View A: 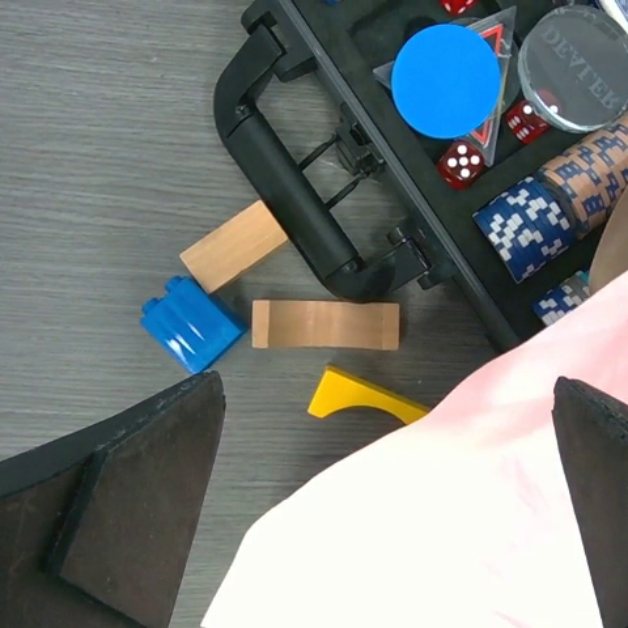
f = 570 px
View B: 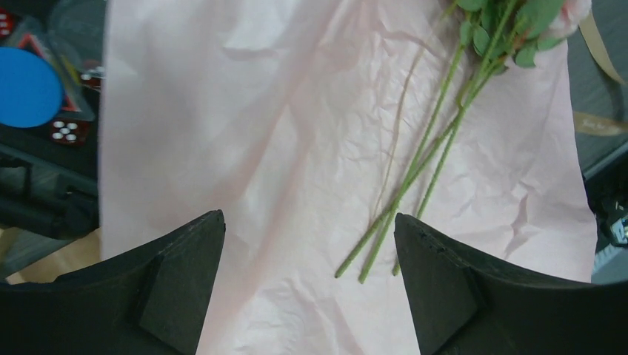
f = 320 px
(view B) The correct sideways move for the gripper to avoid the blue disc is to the right.
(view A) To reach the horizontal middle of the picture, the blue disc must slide left.
